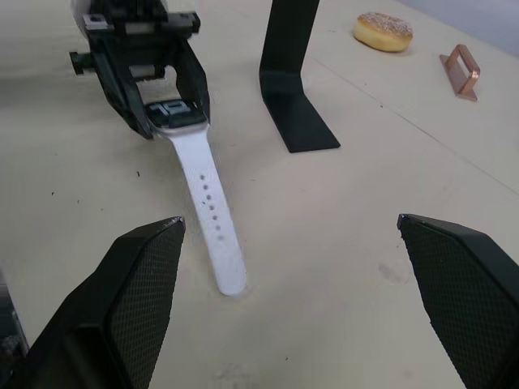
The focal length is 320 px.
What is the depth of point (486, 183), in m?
0.32
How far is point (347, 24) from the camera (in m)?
0.55
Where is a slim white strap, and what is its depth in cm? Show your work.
Position in the image: (191, 146)
Edges: (187, 134), (240, 291)
Apparent size = √((240 − 187)² + (291 − 134)²) = 166 px
Physical size ≈ 10.1 cm
Depth = focal length × physical size ÷ apparent size = 320 × 10.1 ÷ 166 = 19.5 cm
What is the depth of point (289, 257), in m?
0.22
